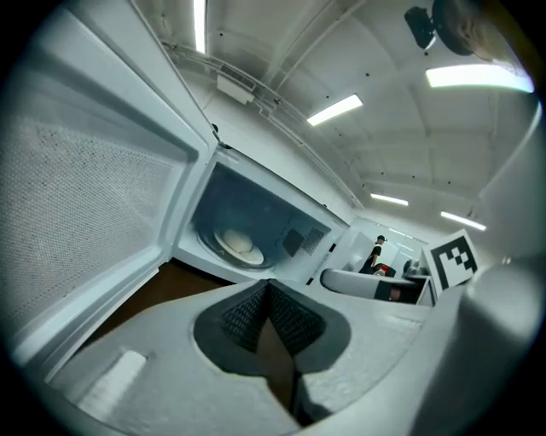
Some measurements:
The dish at <255, 255> sits 0.3 m from the camera.
The point at <269, 107> lies at a distance from the dish at <255, 255> of about 3.6 m.
The camera depth at the point at <386, 225> is 3.7 m.
The point at <215, 185> is at a depth of 0.4 m.
In camera coordinates, the point at <298, 107> has a depth of 2.5 m.
Judging by eye, the point at <281, 161> is 3.5 m from the camera.
The z-distance from the camera to the point at <294, 253> is 0.4 m.
The depth of the point at <269, 107> is 2.6 m.
